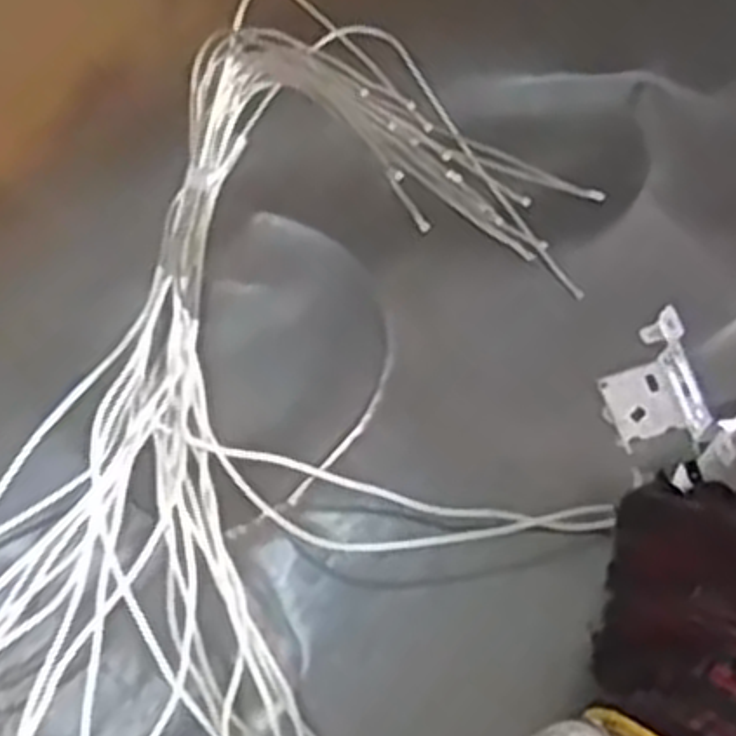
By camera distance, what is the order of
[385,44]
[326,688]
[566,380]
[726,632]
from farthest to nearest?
[385,44]
[566,380]
[326,688]
[726,632]

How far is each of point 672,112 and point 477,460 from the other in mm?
217

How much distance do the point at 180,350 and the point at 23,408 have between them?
0.08 metres

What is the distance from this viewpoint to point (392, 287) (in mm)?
601

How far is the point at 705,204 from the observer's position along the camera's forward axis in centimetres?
62.6

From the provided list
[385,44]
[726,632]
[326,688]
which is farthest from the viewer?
[385,44]

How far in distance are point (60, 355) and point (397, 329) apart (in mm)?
161

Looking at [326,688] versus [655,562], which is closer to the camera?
[655,562]

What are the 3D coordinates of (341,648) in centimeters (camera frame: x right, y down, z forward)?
(-1.1, 11.7, 53.8)

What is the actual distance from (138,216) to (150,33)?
14.4cm

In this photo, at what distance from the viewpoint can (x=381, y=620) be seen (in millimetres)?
543

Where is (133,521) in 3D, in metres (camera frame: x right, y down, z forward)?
(-0.102, 0.067, 0.562)

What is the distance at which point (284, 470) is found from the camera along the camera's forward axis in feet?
1.83

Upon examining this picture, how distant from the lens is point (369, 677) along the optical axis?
0.54 m

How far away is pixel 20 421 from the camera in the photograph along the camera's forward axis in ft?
1.95

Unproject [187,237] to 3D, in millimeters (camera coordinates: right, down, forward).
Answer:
(-87, -63, 611)

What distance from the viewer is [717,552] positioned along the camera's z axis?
0.45m

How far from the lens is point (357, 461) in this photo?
0.58 meters

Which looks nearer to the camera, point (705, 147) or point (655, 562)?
point (655, 562)

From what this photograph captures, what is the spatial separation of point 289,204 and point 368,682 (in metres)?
0.25

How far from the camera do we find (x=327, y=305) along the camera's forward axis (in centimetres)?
62.0

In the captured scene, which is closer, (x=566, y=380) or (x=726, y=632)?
(x=726, y=632)

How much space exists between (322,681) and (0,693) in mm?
135
